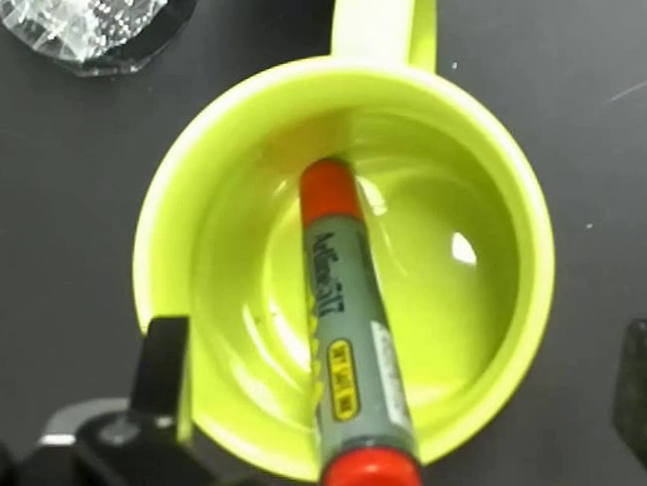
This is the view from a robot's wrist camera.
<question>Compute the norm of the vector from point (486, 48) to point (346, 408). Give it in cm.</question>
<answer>14.8 cm</answer>
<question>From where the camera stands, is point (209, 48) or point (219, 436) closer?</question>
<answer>Point (219, 436)</answer>
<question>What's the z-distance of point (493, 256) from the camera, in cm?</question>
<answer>25.2 cm</answer>
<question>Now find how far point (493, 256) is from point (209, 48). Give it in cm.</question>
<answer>11.7 cm</answer>
